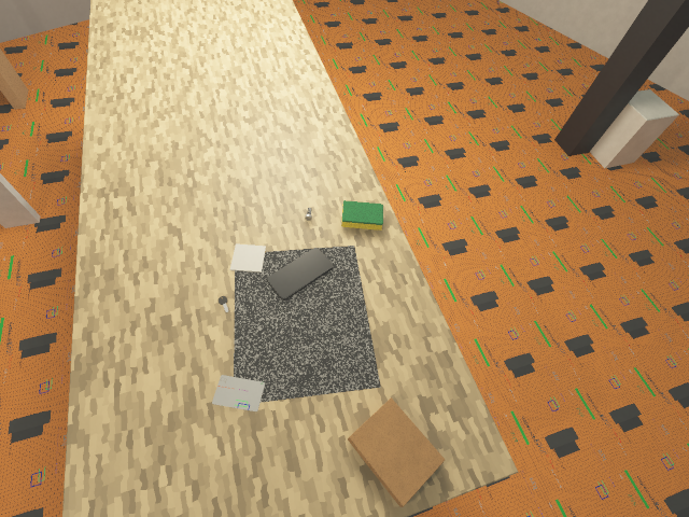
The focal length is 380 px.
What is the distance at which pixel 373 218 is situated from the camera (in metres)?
0.94

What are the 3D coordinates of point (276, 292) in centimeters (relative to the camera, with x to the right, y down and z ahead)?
(-14.8, 7.3, 83.2)

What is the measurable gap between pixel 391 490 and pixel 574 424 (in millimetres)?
1207

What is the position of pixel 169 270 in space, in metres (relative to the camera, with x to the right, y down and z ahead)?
(-0.386, 0.027, 0.848)

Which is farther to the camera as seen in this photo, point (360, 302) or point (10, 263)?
point (10, 263)

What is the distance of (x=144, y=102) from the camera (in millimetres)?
1141

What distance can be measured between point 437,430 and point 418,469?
0.287 ft

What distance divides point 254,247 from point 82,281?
36.5cm

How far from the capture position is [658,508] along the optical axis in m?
1.35

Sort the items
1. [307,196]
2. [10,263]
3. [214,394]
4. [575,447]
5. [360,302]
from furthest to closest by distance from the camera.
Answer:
[10,263], [575,447], [307,196], [360,302], [214,394]

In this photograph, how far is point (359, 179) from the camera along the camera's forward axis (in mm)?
1041

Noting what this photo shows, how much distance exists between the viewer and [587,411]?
151.5 centimetres

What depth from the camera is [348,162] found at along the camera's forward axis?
1073 millimetres

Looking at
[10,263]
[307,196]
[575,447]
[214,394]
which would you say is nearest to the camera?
[214,394]

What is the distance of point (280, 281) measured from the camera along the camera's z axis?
0.84 m

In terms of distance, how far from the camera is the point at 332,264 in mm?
879

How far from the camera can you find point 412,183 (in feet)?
6.92

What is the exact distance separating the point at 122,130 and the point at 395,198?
131.7 centimetres

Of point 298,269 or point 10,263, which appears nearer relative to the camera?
point 298,269

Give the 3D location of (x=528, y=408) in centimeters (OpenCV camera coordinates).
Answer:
(71.8, 58.7, 150.4)

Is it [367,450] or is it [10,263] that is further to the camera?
[10,263]

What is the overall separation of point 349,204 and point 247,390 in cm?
48.9

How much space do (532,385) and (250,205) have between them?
4.353 feet
